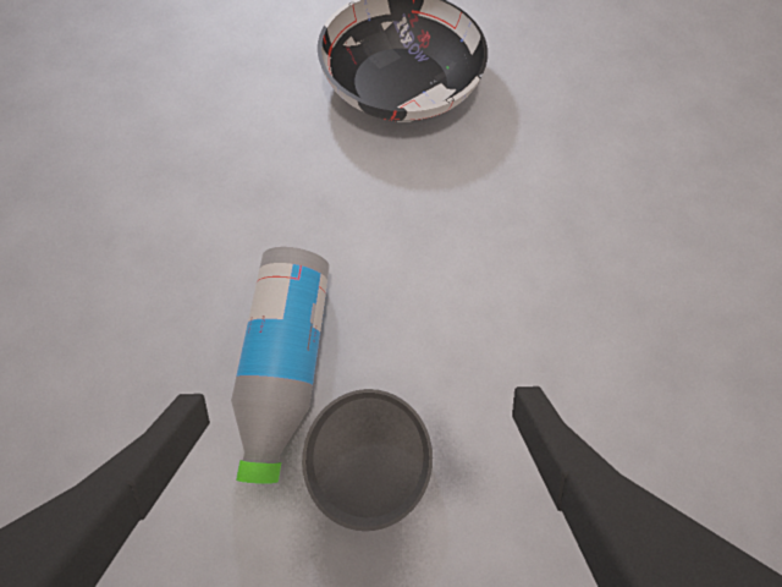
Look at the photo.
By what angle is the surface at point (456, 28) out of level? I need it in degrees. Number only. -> 60
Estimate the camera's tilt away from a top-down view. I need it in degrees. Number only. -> 21
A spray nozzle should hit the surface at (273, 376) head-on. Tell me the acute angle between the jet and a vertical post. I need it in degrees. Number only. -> 12
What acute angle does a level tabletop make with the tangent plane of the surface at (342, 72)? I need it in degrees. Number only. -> 42
